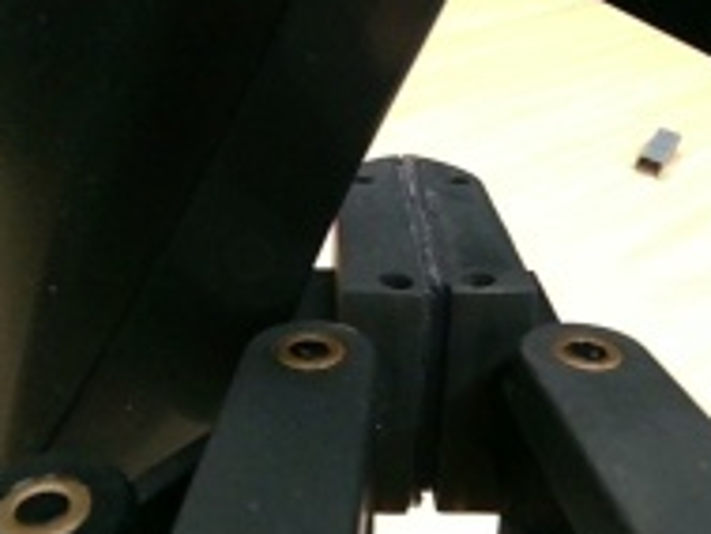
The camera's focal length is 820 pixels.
In terms of distance to the camera, between the spot at (280, 186) and the spot at (536, 95) the larger belongs to the spot at (536, 95).
The distance from the camera to the spot at (223, 227) is 7.9 centimetres.
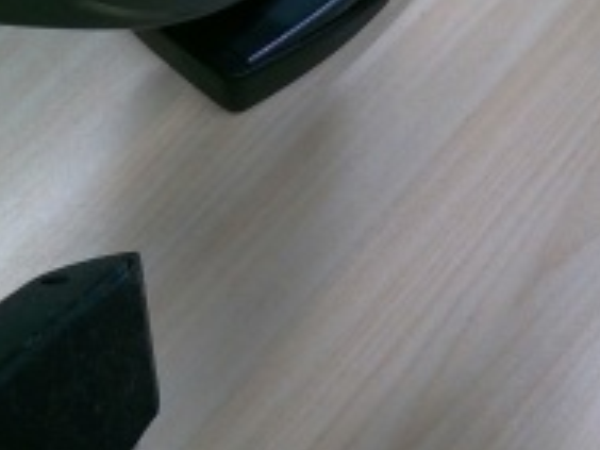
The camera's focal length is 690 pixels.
The distance from the camera to the spot at (193, 381) is 15.8 centimetres.
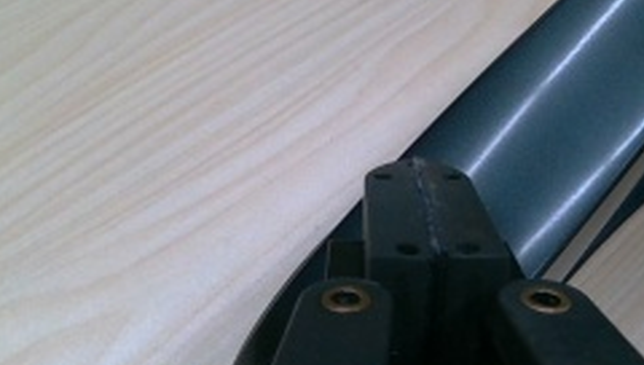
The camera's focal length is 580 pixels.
The distance from the camera to the spot at (307, 87) is 23.4 centimetres.
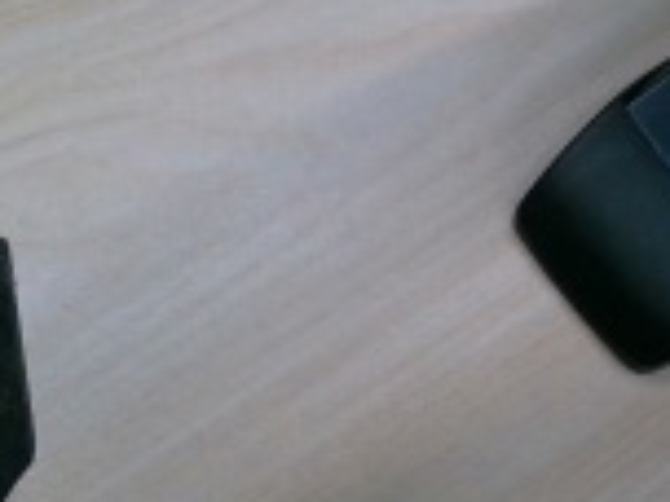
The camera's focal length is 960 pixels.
The distance from the camera to the spot at (407, 301) is 16.6 centimetres.
